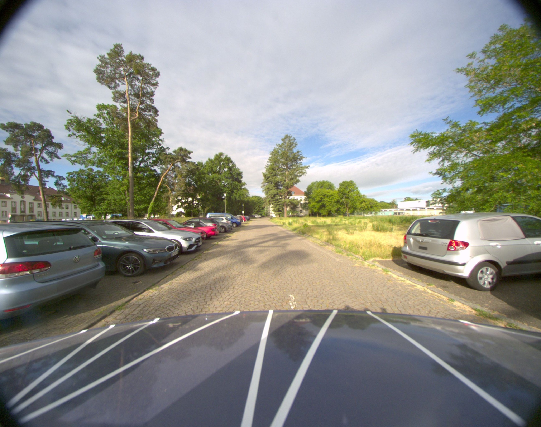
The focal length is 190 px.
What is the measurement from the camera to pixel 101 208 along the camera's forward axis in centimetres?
5941

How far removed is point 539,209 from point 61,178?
6691cm

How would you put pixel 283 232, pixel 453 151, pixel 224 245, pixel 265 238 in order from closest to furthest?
pixel 453 151 → pixel 224 245 → pixel 265 238 → pixel 283 232

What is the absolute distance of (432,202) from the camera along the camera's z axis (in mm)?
8941

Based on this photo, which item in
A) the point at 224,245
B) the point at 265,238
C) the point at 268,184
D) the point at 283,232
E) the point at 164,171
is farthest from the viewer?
the point at 268,184

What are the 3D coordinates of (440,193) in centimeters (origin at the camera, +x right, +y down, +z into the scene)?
(723, -96, 813)

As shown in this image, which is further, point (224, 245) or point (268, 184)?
point (268, 184)

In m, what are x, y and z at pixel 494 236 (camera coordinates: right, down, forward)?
(4.37, 0.41, 3.73)

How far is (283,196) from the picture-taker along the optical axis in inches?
2812

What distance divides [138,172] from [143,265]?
160 feet

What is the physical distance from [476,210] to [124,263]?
11.7m

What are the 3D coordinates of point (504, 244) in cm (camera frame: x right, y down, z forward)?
(456, 56, 371)

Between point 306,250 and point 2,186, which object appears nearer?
point 306,250

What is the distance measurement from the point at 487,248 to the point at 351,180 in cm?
5799

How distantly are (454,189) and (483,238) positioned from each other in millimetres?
6133

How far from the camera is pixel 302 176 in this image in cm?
6458

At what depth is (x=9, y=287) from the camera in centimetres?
251

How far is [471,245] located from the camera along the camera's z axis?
3.65m

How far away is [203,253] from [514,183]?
11.2 m

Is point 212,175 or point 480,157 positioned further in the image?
point 212,175

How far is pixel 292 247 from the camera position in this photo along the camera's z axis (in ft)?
31.0

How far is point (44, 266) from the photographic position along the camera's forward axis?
282 cm

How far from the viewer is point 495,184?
260 inches
